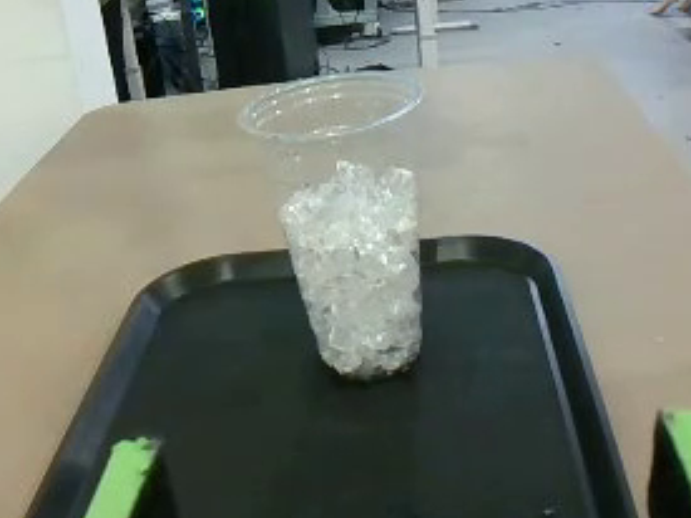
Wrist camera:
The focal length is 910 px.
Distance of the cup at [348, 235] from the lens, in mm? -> 433 mm
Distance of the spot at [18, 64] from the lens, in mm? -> 1809 mm
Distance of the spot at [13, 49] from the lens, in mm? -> 1795 mm
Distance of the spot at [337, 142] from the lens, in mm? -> 415 mm
